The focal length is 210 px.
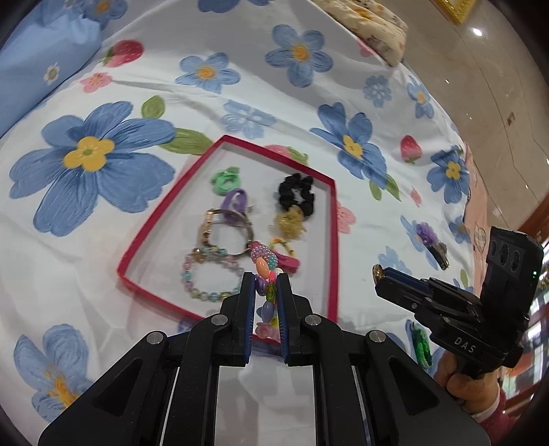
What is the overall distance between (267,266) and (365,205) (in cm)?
34.7

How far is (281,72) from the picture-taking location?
41.6 cm

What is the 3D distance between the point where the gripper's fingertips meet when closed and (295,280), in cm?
11.8

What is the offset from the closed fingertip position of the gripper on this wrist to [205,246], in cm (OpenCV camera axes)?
(-6.4, -1.3, 9.2)

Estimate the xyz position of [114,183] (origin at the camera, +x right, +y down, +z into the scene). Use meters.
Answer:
(-0.187, -0.053, 0.212)

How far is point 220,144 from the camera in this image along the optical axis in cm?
33.8

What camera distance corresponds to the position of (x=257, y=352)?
0.536 feet

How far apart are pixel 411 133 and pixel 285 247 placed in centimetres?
67.4

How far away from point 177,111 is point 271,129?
194 mm

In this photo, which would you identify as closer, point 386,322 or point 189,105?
point 386,322

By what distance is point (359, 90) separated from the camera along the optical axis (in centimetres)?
47.9

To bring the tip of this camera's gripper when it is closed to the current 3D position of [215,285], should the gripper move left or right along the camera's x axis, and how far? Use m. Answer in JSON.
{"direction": "left", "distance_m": 0.049}

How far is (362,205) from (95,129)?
0.515 meters

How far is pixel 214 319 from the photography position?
3.08 inches

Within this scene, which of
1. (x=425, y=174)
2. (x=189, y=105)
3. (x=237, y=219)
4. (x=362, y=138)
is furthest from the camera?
(x=425, y=174)

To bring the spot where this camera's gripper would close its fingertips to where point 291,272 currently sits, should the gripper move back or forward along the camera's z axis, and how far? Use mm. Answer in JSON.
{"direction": "forward", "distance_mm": 107}

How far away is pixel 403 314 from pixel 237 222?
0.963 feet

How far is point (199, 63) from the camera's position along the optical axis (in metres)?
0.367

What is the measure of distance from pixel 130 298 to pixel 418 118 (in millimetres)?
881

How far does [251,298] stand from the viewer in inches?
3.72

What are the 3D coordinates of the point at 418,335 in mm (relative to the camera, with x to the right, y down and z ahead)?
(240, 172, 232)

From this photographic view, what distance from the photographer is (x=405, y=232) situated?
41.5 centimetres

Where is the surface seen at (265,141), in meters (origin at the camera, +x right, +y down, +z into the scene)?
(0.001, -0.166, 0.397)

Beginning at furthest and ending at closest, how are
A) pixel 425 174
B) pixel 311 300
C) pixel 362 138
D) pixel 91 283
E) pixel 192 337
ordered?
pixel 425 174, pixel 362 138, pixel 311 300, pixel 91 283, pixel 192 337

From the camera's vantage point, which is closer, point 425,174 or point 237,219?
point 237,219

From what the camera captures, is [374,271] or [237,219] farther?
[237,219]

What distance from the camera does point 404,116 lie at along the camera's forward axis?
0.528 meters
